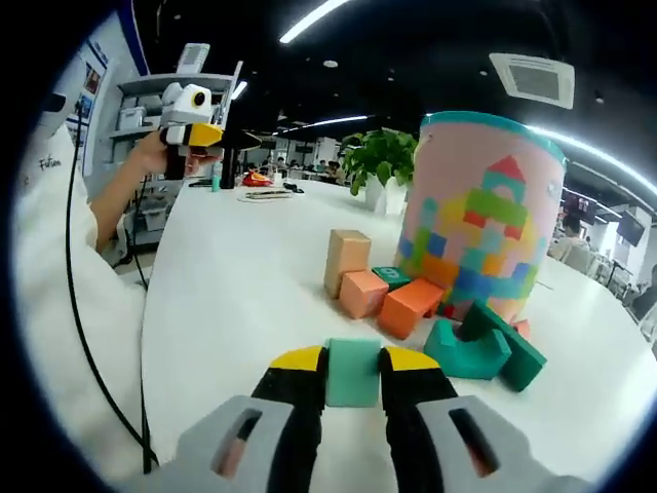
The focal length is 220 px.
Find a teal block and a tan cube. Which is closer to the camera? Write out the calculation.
Teal block: pixel (352, 382), depth: about 9.7 cm
Tan cube: pixel (350, 245), depth: about 18.7 cm
Comparison: 9.7 < 18.7
Closer to the camera: teal block
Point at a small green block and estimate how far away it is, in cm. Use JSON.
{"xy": [393, 276], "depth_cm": 19.8}
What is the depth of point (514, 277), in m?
0.161
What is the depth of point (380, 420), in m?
0.091
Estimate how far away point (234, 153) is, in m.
0.768
